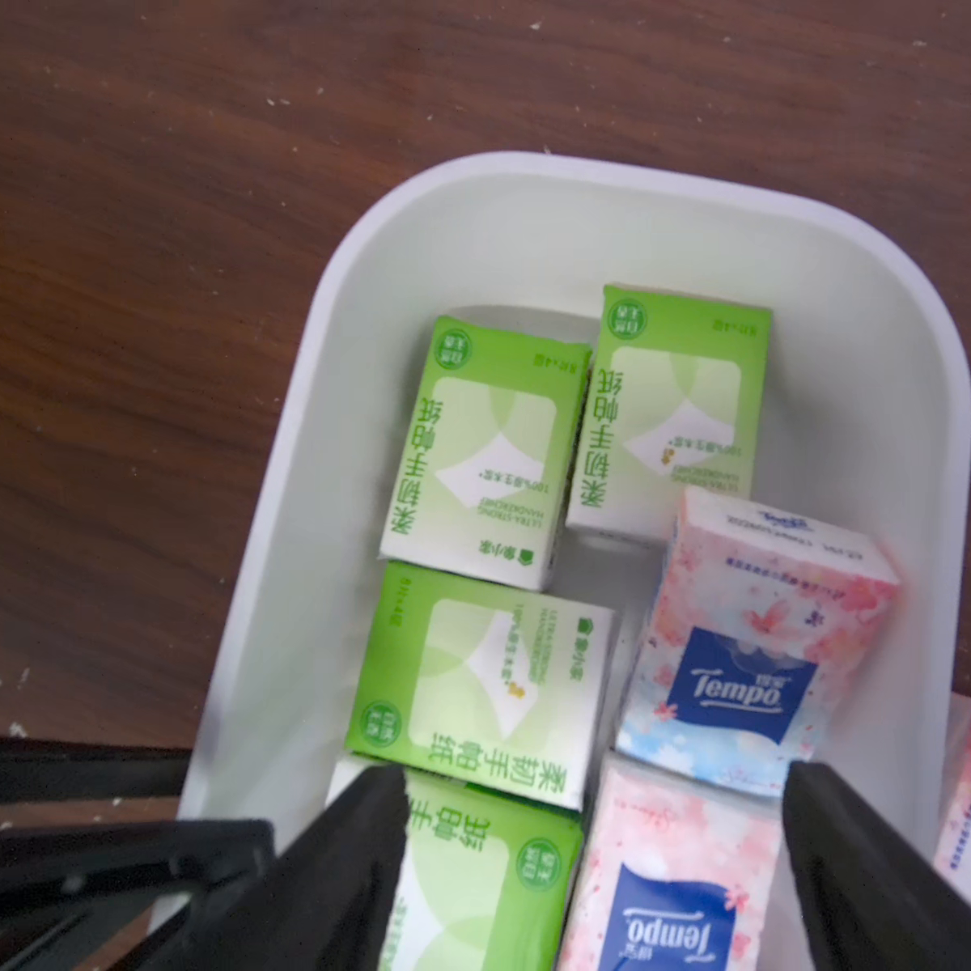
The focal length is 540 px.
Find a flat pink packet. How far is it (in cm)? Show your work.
Location: (670, 875)
Opposite edges: (583, 862), (767, 905)
Apparent span = √((767 - 583)² + (905 - 862)²) = 189 px
Real span ≈ 5.0 cm
Distance = focal length × real span / apparent span = 540 × 5.0 / 189 = 14.3 cm
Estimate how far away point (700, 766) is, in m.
0.15
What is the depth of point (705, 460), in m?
0.17
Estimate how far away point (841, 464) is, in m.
0.17
